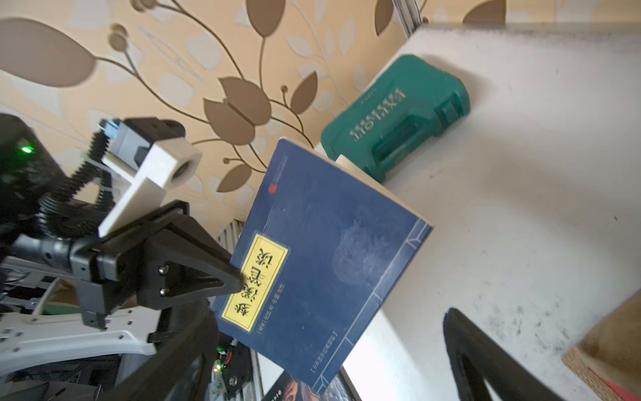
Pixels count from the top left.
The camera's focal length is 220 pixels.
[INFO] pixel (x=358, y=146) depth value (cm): 41.8
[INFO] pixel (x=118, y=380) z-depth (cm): 39.0
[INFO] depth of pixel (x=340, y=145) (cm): 45.1
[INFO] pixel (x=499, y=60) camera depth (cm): 38.0
